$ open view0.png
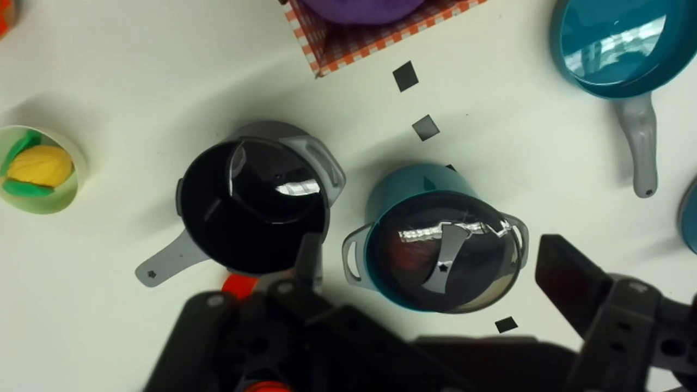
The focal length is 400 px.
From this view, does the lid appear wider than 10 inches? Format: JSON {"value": false}
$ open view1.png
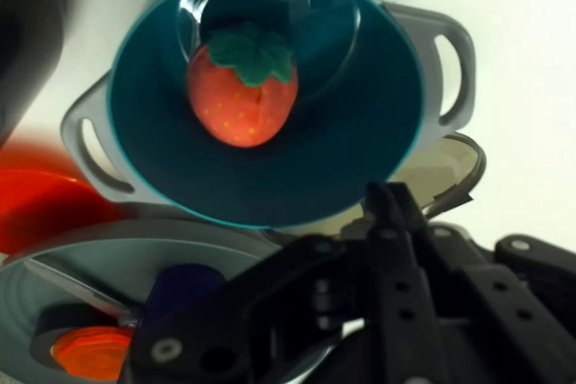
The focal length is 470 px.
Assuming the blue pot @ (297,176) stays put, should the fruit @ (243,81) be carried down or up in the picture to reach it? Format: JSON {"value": "down"}
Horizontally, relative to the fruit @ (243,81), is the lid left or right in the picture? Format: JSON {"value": "left"}
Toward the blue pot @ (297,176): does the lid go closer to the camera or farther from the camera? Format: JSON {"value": "closer"}
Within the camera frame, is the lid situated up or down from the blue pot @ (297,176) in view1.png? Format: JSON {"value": "down"}
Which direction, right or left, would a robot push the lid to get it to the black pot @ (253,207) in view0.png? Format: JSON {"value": "left"}
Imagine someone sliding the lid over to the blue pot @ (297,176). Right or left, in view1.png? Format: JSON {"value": "right"}
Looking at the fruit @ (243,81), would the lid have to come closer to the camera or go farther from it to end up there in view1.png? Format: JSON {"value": "closer"}
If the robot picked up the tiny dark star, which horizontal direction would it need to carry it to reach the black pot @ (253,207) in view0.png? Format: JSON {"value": "left"}
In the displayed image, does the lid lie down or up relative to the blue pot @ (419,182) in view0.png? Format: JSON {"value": "down"}
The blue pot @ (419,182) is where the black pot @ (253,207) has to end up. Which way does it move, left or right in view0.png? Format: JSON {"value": "right"}
